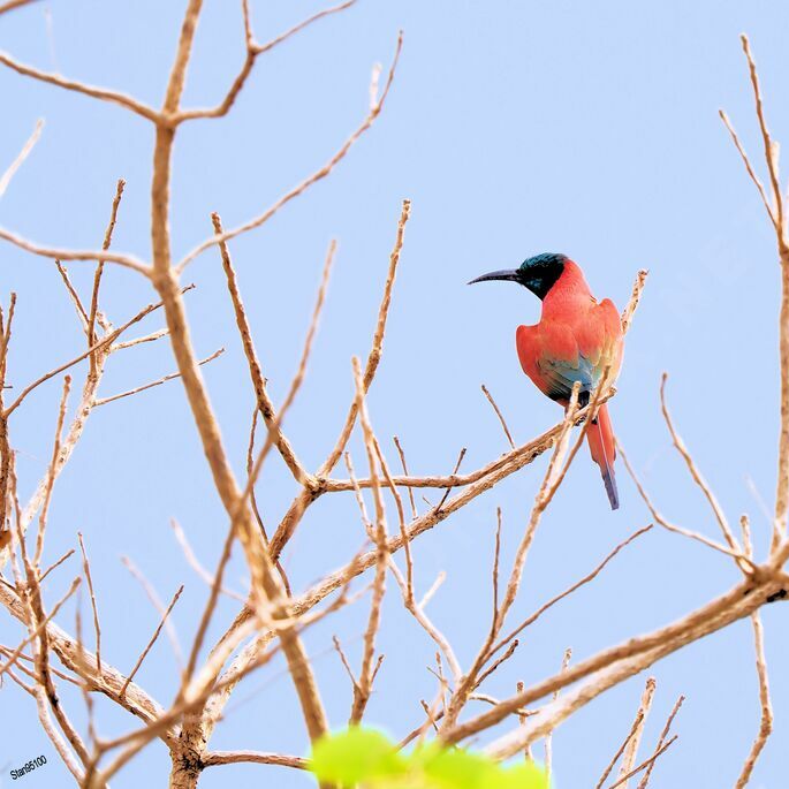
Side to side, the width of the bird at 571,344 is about 0.09 meters.
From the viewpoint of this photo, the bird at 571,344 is 1.53 meters away.
